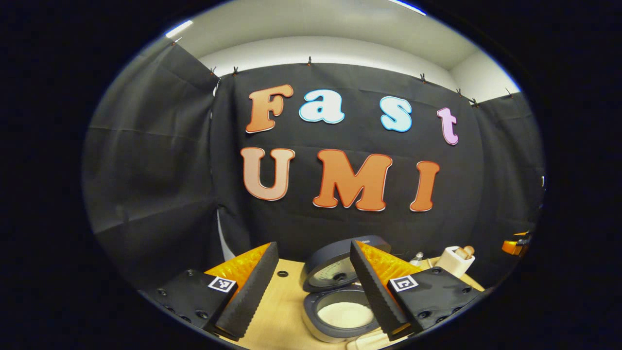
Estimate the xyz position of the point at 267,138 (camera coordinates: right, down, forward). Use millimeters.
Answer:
(-236, -252, 803)

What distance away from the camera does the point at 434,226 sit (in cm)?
68.2

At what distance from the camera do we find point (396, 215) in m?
0.721

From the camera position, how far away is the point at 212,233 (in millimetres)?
825

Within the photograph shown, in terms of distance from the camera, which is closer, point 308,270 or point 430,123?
point 308,270

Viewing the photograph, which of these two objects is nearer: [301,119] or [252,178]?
[301,119]

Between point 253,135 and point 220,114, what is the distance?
337 millimetres

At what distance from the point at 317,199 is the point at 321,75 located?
0.811 metres

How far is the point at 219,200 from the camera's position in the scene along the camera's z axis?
0.907 m

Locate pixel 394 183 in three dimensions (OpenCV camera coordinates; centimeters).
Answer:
(42.7, 2.5, 71.2)

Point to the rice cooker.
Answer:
[311,311]

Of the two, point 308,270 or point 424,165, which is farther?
point 424,165

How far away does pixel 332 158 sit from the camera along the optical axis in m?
0.747

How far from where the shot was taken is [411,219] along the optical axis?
0.708m

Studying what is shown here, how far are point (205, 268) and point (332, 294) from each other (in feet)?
2.860

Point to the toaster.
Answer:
(454, 262)

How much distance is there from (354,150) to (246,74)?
953mm

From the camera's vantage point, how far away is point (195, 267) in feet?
1.915

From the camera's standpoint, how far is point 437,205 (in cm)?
67.5
